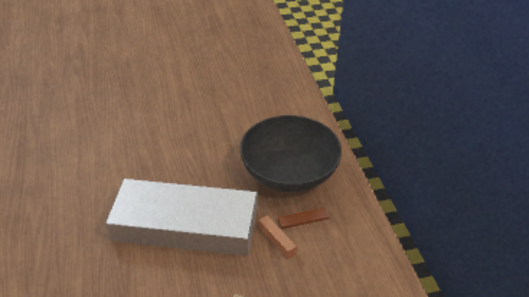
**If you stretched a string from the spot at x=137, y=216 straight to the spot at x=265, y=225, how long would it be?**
18.0 centimeters.

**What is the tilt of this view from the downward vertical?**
48 degrees.

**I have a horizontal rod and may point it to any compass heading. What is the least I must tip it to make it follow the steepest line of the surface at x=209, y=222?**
0 degrees.

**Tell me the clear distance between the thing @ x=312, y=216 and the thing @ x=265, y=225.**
1.0 centimeters.

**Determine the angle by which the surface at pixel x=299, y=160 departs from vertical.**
90 degrees.

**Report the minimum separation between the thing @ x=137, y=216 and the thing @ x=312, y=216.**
3.3 centimeters.

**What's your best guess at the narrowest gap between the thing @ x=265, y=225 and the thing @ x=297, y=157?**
4.5 centimeters.

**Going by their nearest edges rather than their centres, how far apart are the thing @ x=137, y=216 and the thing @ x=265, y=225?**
0.7 centimeters.

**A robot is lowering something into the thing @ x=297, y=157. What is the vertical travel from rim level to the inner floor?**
4.6 centimeters.

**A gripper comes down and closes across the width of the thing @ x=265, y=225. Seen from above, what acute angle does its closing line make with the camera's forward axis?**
55 degrees.

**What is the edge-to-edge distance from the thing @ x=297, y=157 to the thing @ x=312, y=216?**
3.1 centimeters.

